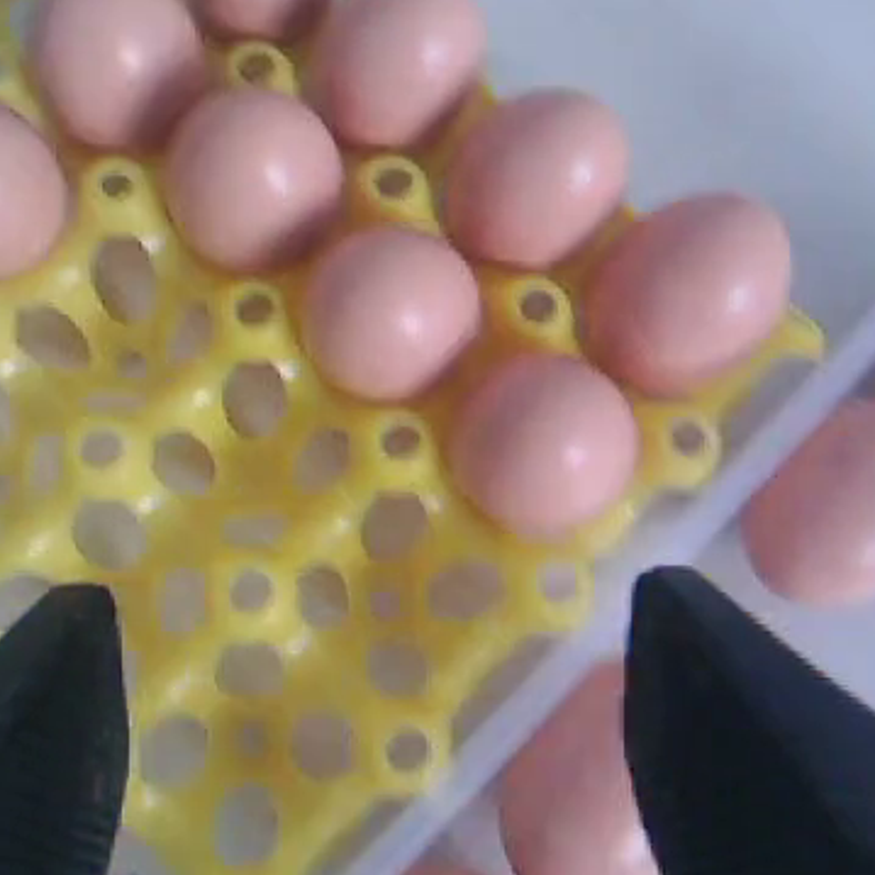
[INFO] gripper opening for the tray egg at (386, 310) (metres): 0.04
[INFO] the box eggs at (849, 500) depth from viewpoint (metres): 0.28
